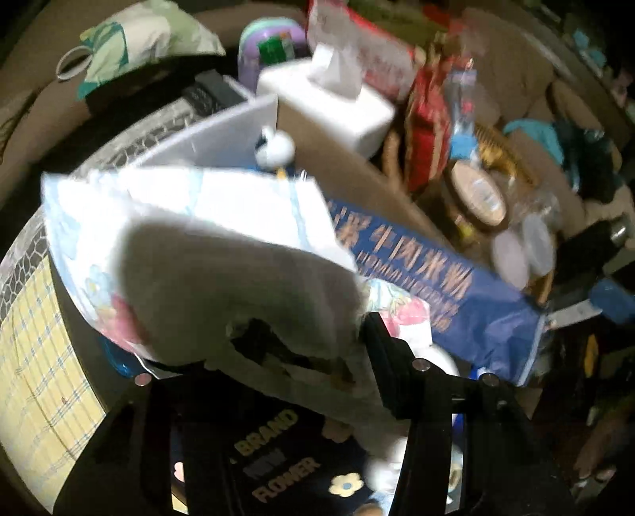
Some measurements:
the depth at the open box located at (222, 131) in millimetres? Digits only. 186
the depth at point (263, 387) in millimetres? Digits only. 117
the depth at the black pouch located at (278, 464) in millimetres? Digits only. 102
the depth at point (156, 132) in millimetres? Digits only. 290
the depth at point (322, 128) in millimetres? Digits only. 193
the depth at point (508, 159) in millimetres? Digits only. 360
